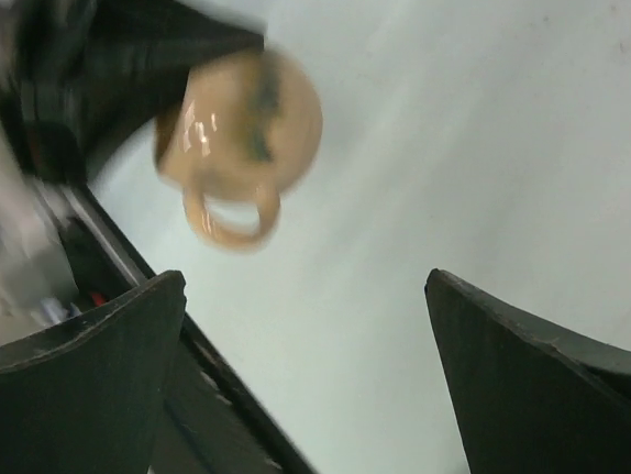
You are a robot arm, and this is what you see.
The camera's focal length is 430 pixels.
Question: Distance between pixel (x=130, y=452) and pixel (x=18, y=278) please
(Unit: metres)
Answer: 0.079

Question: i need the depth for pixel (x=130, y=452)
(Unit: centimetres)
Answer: 10.4

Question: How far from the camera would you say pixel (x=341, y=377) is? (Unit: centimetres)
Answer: 38.2

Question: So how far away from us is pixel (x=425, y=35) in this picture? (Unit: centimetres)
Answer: 40.3

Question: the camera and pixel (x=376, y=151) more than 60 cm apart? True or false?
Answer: false

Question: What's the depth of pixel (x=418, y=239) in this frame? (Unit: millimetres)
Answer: 374

